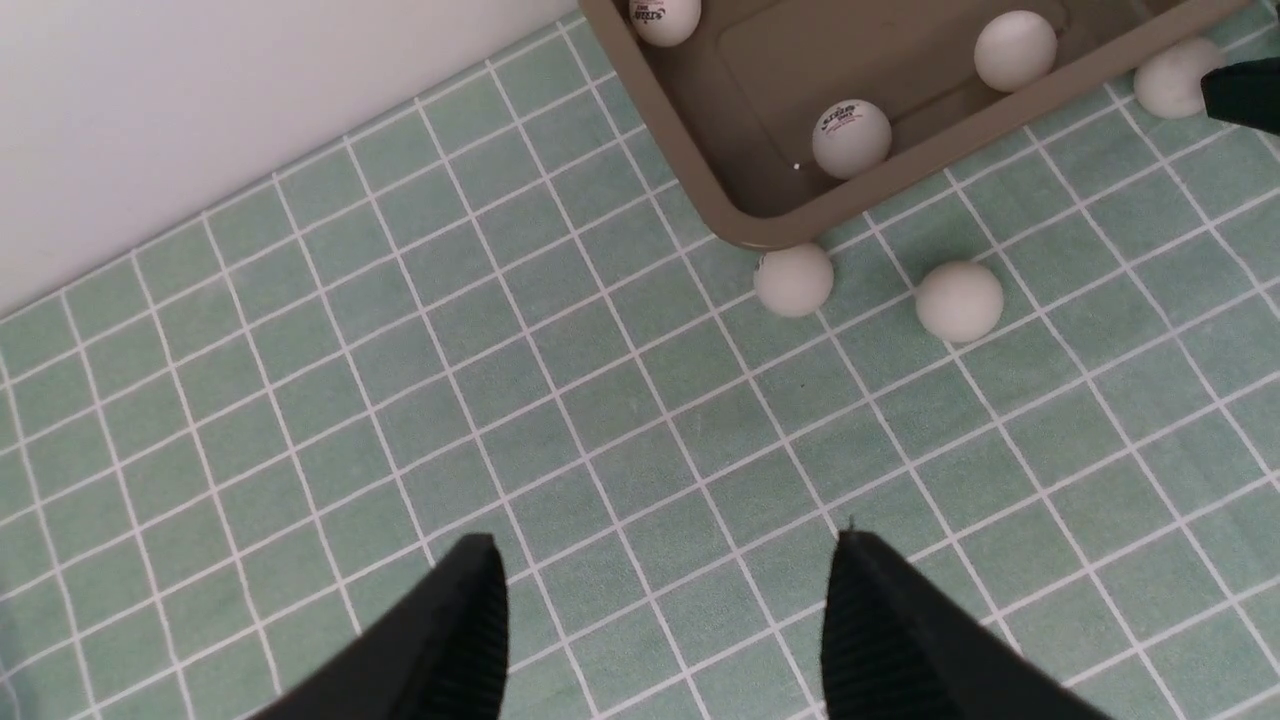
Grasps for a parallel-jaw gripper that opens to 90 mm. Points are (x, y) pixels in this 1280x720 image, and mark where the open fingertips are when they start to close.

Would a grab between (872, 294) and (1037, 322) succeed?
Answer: Yes

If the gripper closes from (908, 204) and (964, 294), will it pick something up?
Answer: No

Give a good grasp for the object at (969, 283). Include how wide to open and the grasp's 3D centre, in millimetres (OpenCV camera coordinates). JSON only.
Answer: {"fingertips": [[898, 283], [1011, 340]], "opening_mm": 61, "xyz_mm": [156, -31, 454]}

